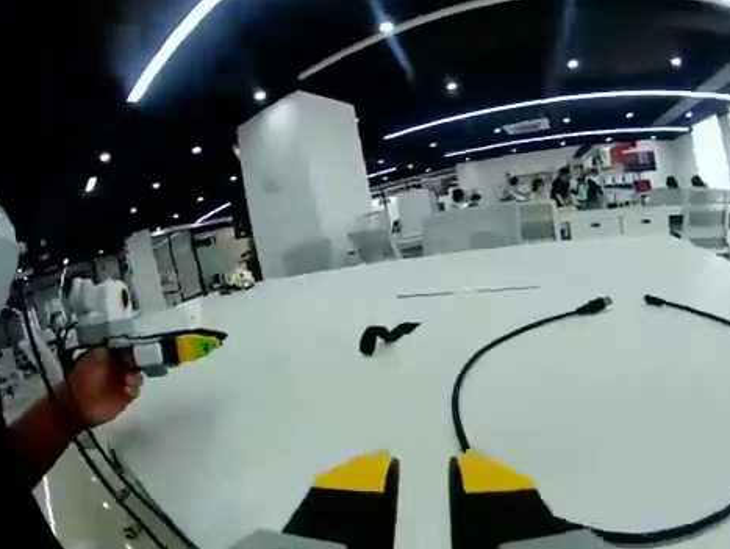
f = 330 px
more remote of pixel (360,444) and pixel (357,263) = pixel (357,263)
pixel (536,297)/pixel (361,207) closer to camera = pixel (536,297)
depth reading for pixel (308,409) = 29.8 centimeters
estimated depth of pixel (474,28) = 250.2 centimeters
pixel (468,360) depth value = 32.1 centimeters
